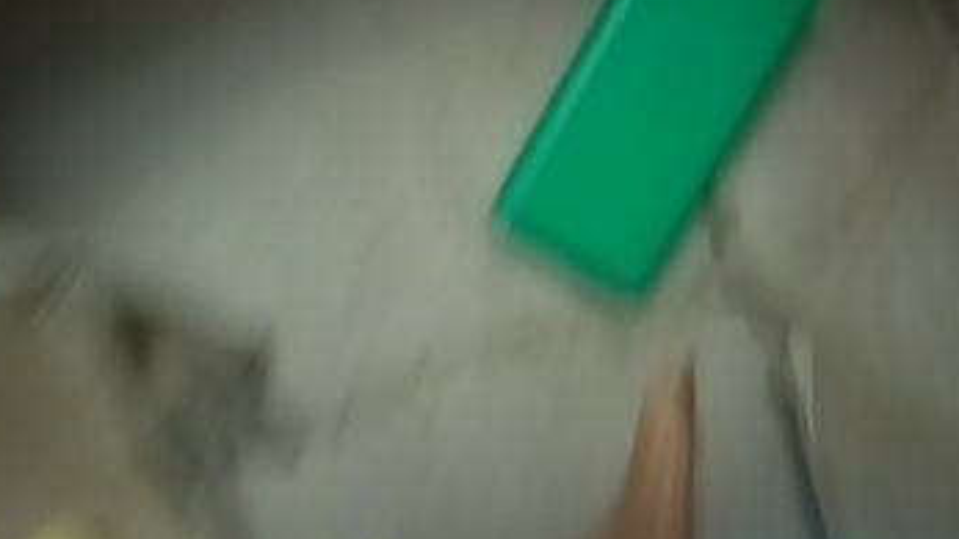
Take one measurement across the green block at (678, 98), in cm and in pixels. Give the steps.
True span ≈ 3.3 cm
Edge pixels: (584, 41), (743, 137)
Span in pixels = √((743 − 584)² + (137 − 41)²) = 186 px
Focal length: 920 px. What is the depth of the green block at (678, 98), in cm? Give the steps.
Depth = focal length × true span ÷ span in pixels = 920 × 3.3 ÷ 186 = 16.3 cm
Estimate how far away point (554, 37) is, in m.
0.164
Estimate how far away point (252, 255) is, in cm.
16.4
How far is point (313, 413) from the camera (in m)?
0.163
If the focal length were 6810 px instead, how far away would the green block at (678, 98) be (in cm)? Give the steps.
Depth = focal length × true span ÷ span in pixels = 6810 × 3.3 ÷ 186 = 120.8 cm
